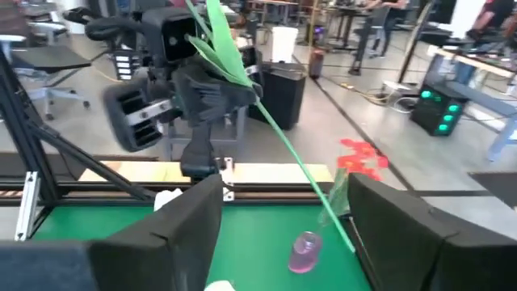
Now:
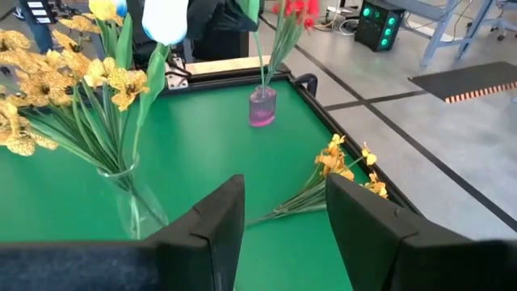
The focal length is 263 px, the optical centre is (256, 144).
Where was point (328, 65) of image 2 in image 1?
[377, 143]
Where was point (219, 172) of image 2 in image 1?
out of view
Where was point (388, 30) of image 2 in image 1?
[448, 116]
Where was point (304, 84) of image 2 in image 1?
[351, 218]
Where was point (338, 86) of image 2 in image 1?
[386, 168]
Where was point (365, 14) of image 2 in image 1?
[424, 96]
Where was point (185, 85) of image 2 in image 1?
[230, 198]
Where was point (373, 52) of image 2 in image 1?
[429, 135]
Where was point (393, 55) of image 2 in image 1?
[452, 142]
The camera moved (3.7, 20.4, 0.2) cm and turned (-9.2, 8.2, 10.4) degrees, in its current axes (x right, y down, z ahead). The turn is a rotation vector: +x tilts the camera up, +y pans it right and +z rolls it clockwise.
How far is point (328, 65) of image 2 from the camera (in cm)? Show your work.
Same point in image 1: (377, 143)
Lens distortion: small
Corrected for the turn = (377, 143) rotated by (9.2, -8.2, -10.4) degrees = (330, 84)
Disparity in y = 84 - 65 = 19 px
Pixels from centre = 84 - 144 = -60 px
Depth = (focal length * move down - pixels from centre * move ahead) / disparity = (263 * 20.4 - (-60) * 0.2) / 19 = (5365.2 - (-12)) / 19 = 5377.2 / 19 = 283.0 cm
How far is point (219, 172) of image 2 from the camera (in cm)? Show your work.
Same point in image 1: out of view, so can't triangulate
Depth by eye ≈ 48.6 cm
